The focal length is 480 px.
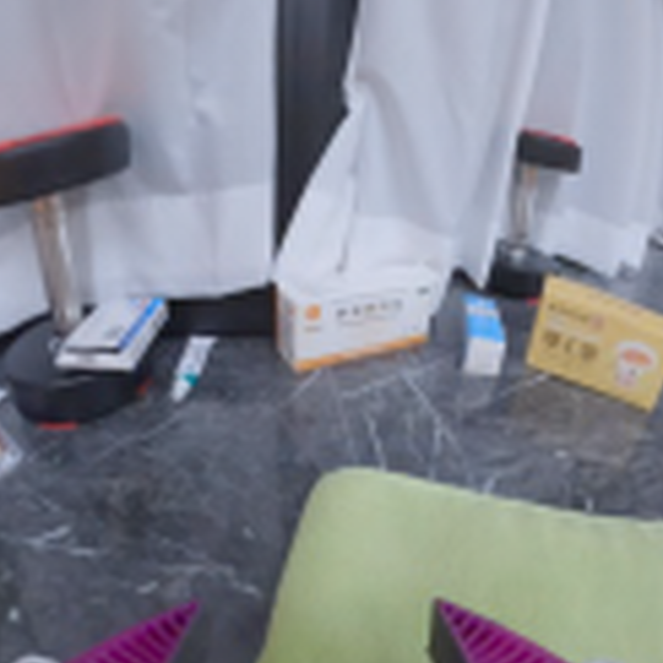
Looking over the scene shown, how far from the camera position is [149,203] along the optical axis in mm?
452

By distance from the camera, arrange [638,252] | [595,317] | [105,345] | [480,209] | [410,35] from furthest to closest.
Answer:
[638,252] → [480,209] → [595,317] → [410,35] → [105,345]

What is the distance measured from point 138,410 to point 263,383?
0.125 meters

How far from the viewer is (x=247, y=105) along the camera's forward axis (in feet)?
1.349

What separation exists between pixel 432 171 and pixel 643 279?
738 mm

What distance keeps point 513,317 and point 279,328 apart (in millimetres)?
335

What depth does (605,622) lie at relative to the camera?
21.9 centimetres

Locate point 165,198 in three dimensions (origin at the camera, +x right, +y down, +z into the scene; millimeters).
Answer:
(-164, -141, 449)

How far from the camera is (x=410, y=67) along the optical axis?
17.20 inches

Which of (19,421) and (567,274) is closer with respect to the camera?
(19,421)

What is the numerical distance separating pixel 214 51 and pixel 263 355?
12.67 inches

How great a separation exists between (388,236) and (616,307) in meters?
0.271

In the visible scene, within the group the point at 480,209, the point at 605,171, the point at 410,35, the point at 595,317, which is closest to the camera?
the point at 410,35

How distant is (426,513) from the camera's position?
0.284 m

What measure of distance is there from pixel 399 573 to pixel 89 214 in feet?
1.437

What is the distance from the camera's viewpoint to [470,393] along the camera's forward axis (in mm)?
465

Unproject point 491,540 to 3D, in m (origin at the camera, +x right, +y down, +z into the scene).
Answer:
(0.106, 0.131, 0.274)

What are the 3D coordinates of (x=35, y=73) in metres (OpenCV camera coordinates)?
(-0.271, -0.267, 0.331)

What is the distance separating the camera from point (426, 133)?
47.2 cm

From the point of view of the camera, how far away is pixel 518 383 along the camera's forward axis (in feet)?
1.601

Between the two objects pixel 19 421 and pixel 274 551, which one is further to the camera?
pixel 19 421

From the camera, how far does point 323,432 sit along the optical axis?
1.318 feet

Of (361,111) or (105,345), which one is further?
(361,111)
